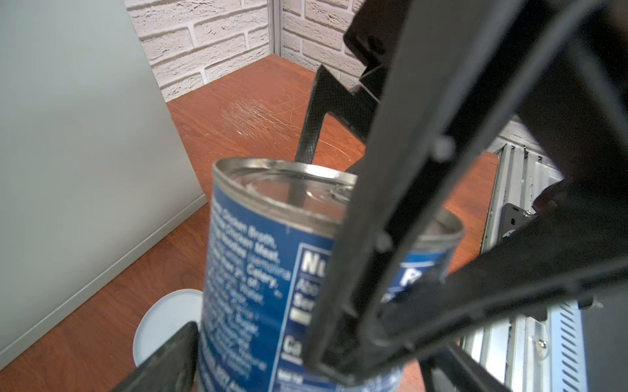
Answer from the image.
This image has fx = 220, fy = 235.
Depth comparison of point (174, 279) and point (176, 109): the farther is point (176, 109).
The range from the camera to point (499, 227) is 39.0 cm.
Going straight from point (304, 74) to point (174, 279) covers 60.6 cm.
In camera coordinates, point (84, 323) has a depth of 26.4 cm.
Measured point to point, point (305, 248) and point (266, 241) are 0.9 cm apart.
